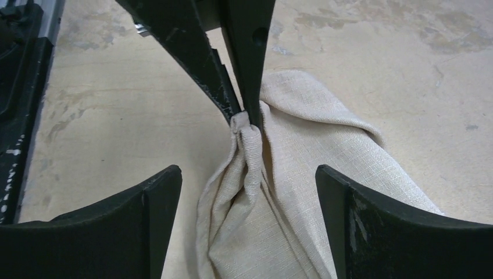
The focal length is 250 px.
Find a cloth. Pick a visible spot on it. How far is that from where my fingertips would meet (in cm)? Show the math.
Where the fingertips would meet: at (248, 169), depth ≈ 15.0 cm
Cloth: at (262, 240), depth ≈ 17.0 cm
Forward = object depth - fingertip depth = 17.0 - 15.0 = 2.0 cm
Right of the fingertips ≈ 0.9 cm
Down from the fingertips ≈ 5.1 cm
Total distance = √(forward² + right² + down²) = √(2.0² + 0.9² + 5.1²) = 5.6 cm
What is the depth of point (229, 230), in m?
0.164
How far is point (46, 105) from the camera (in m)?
0.246
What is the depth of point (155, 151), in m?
0.212
